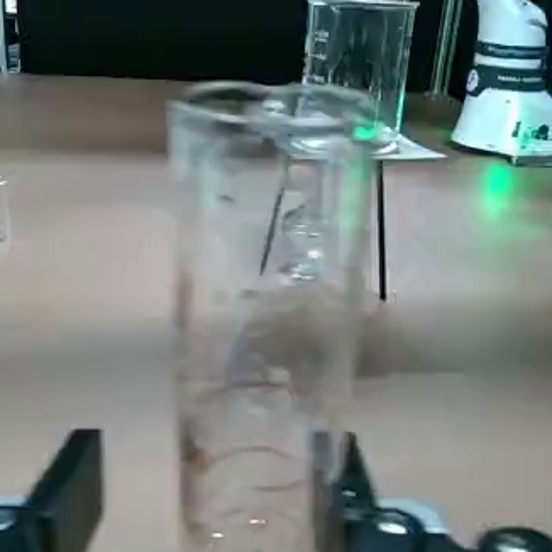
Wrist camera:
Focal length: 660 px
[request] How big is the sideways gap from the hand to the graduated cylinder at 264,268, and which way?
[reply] 0.011 m right.
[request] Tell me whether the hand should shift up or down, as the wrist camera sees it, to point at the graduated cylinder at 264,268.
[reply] Up.
